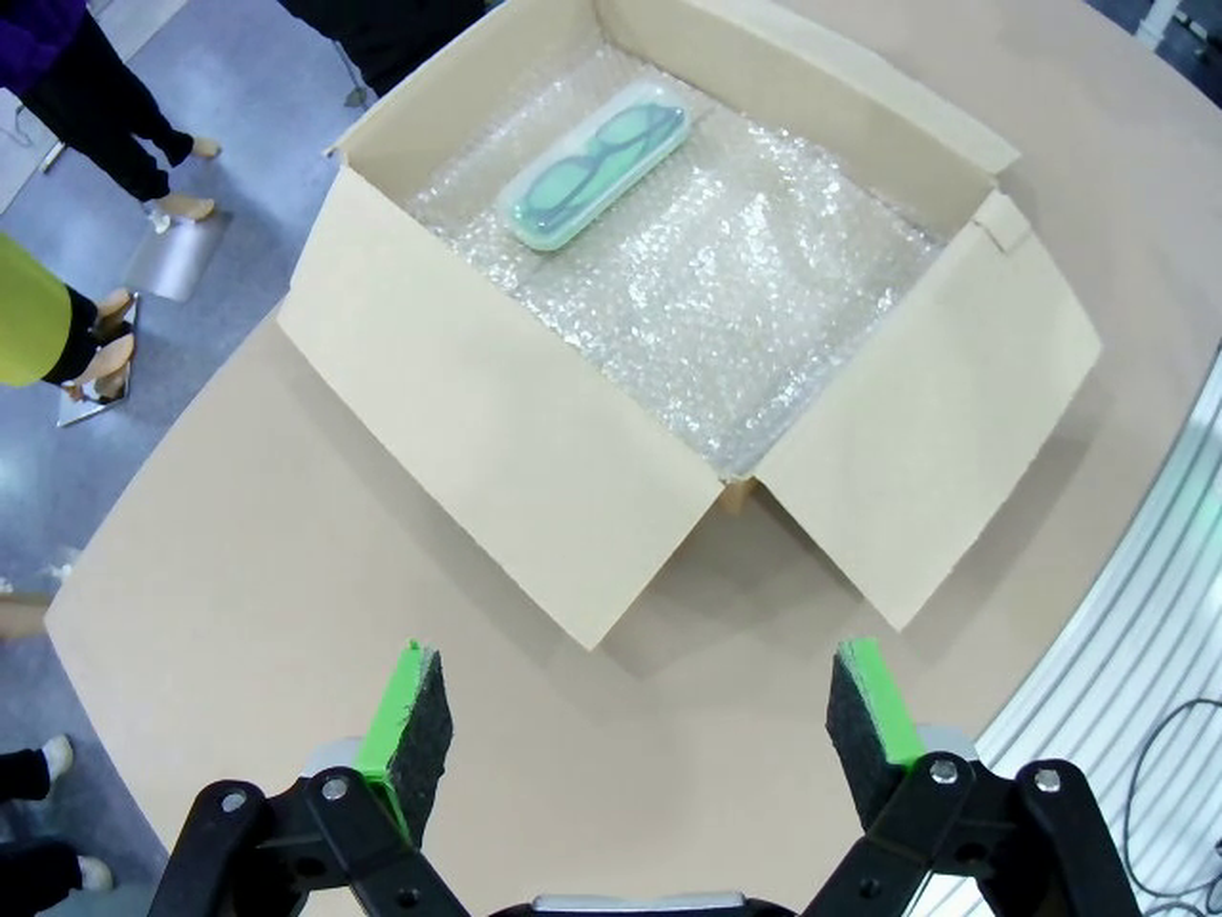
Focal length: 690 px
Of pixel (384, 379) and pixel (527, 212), pixel (527, 212) is lower.
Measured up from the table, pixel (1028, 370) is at 6.5 cm.
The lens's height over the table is 43.1 cm.
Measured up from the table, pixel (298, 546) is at 0.0 cm.
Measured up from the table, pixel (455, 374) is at 7.5 cm.
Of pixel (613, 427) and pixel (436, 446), pixel (436, 446) is lower.
